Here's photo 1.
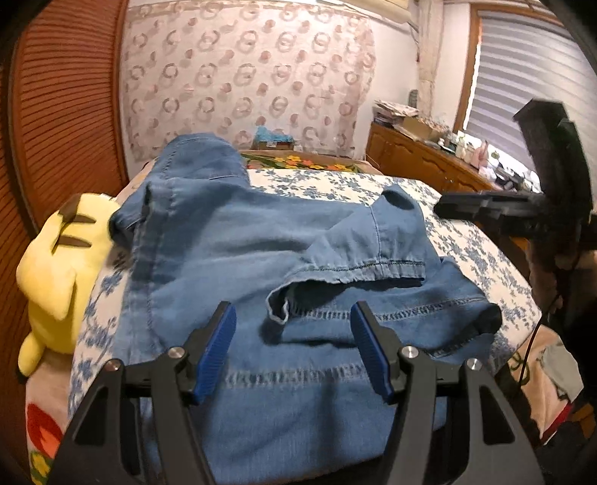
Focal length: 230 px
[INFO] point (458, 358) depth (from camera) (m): 0.14
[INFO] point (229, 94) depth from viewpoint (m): 1.64
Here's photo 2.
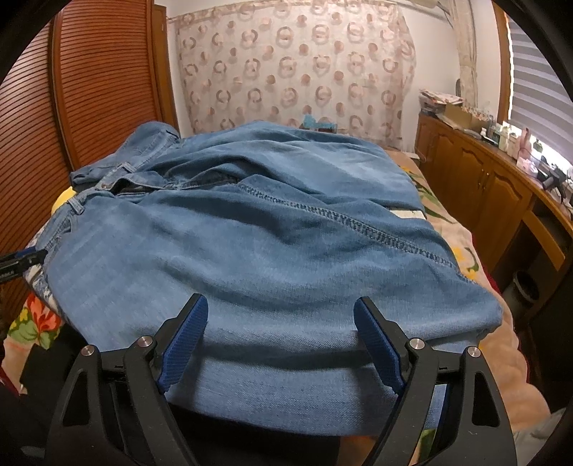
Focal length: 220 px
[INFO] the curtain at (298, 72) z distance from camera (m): 1.61
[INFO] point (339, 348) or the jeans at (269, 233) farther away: jeans at (269, 233)
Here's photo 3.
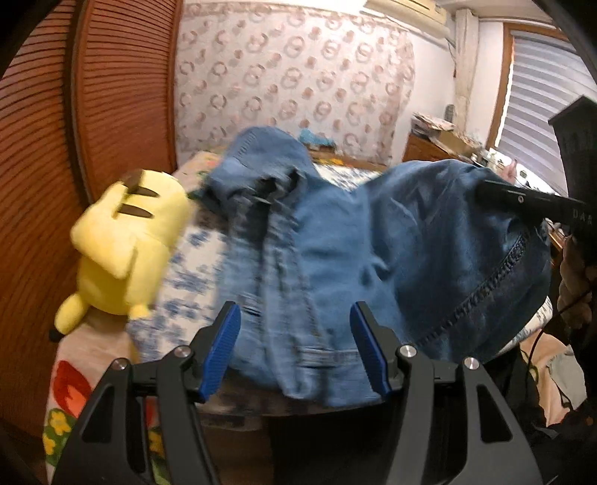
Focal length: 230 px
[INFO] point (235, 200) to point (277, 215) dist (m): 0.07
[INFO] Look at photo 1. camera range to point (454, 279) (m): 0.21
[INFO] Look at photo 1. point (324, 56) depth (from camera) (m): 1.59
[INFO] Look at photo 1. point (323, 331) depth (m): 0.16
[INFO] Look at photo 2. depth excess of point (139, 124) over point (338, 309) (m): 0.84
